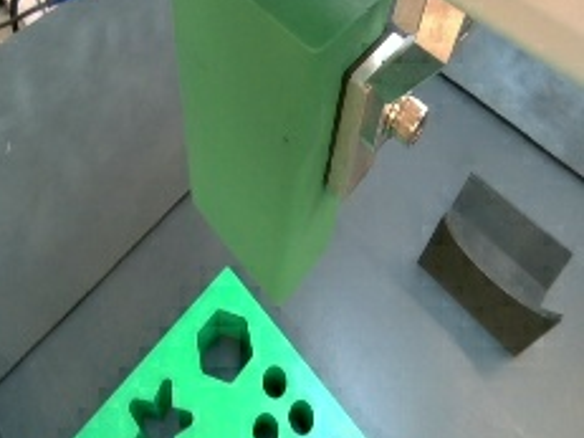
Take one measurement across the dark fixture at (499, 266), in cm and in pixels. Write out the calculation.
Physical span ~ 11.4 cm
Edge pixels: (464, 307), (535, 225)
Span in pixels = sqrt((535 - 464)**2 + (307 - 225)**2) = 108 px
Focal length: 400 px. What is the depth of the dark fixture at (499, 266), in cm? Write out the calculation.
Depth = focal length * physical span / span in pixels = 400 * 11.4 / 108 = 42.2 cm
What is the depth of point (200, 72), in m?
0.14
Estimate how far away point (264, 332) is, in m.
0.37
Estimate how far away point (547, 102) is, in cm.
57.0
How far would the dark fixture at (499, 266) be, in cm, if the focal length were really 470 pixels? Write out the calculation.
Depth = focal length * physical span / span in pixels = 470 * 11.4 / 108 = 49.6 cm
